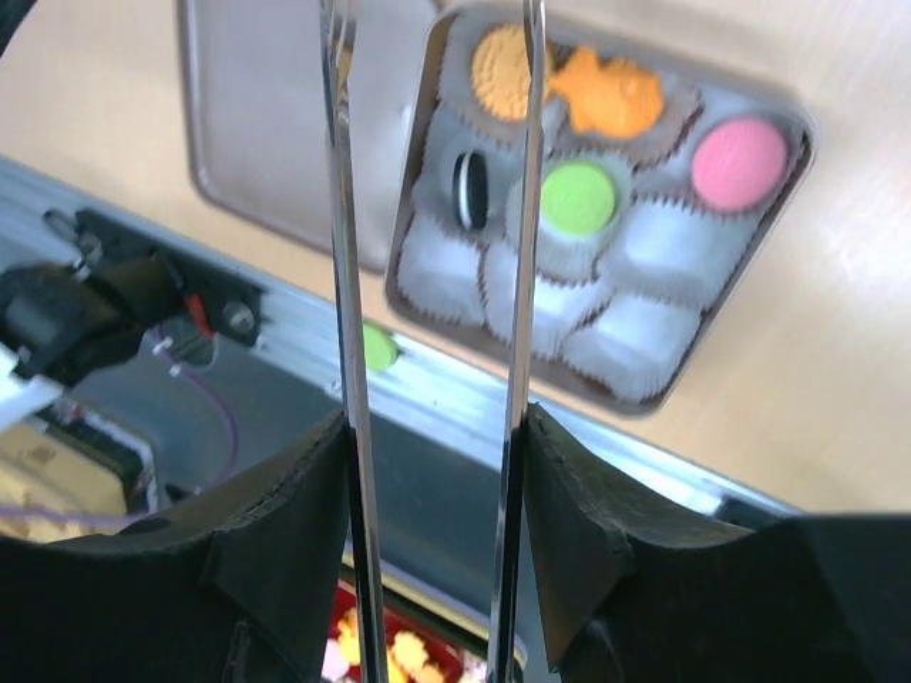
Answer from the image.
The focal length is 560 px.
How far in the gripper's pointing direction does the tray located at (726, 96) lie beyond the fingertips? 17.0 centimeters
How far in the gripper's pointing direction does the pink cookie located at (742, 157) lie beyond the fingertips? 15.7 centimeters
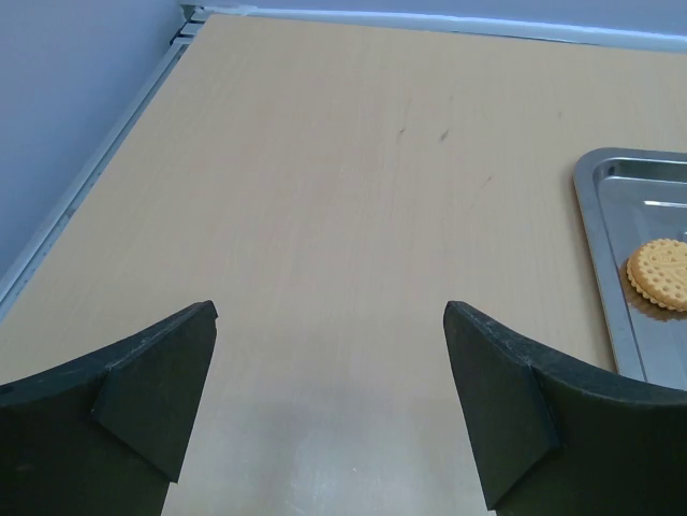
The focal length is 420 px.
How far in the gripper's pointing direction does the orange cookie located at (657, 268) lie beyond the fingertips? 7.1 centimeters
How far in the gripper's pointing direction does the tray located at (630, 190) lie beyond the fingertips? 14.6 centimeters
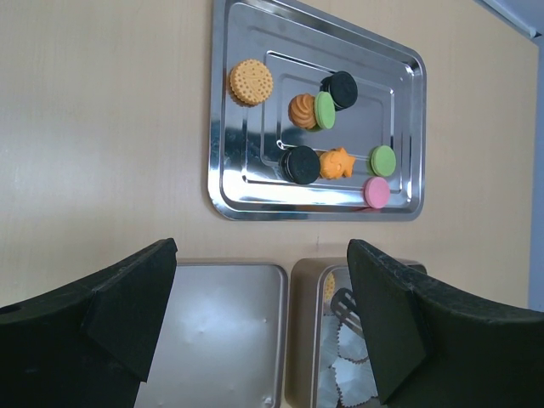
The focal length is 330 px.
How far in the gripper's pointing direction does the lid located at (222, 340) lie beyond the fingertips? 3.3 centimeters
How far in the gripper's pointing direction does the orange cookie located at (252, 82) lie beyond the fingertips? 24.8 centimeters
